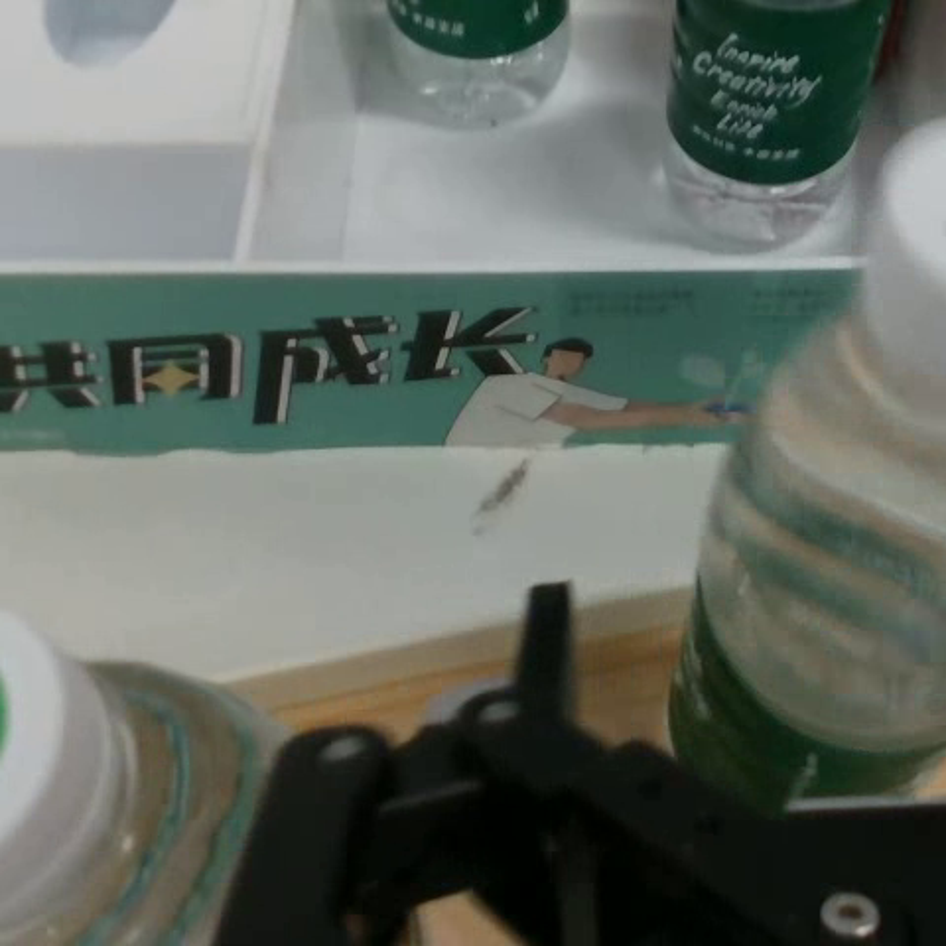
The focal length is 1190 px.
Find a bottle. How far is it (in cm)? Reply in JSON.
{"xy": [773, 73], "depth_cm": 32.2}
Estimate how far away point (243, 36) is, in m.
0.33
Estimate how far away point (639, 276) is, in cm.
29.1
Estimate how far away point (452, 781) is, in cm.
13.1
